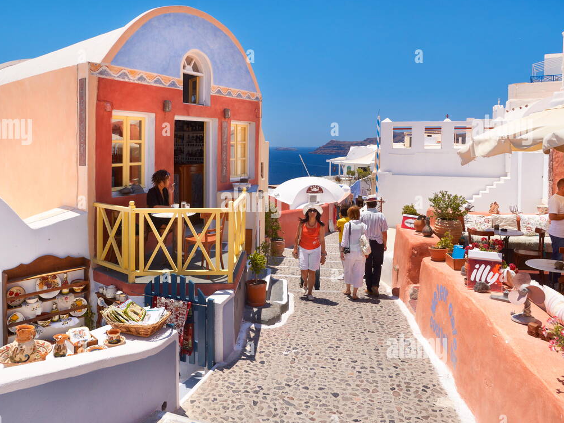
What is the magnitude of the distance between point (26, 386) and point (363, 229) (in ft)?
22.6

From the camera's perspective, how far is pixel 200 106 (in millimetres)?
9725

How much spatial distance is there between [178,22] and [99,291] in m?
5.33

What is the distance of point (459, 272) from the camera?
261 inches

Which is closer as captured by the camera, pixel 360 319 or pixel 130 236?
pixel 130 236

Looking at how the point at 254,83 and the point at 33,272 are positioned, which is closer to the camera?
the point at 33,272

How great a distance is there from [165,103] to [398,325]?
591 centimetres

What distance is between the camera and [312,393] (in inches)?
220

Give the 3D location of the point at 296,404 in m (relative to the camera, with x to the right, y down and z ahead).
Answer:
(0.16, 2.25, 5.29)

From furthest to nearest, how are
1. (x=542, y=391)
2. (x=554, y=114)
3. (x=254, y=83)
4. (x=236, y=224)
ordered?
1. (x=254, y=83)
2. (x=236, y=224)
3. (x=554, y=114)
4. (x=542, y=391)

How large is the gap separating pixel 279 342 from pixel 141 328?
9.77 ft

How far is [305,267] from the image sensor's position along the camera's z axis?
31.8 feet

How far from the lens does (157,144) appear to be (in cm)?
873

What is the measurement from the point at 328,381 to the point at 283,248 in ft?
30.6

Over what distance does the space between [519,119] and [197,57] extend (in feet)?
20.5

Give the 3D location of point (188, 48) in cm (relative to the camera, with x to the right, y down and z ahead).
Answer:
(-189, -328, 929)

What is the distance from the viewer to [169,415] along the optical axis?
4661 millimetres

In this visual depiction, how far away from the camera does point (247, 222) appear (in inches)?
474

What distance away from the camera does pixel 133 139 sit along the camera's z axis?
859 cm

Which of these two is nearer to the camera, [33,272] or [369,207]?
[33,272]

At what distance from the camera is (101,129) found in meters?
7.61

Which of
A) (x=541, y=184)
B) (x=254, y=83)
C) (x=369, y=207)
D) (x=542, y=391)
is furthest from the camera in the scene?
(x=541, y=184)

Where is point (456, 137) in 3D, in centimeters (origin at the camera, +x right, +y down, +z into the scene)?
(917, -385, 2511)
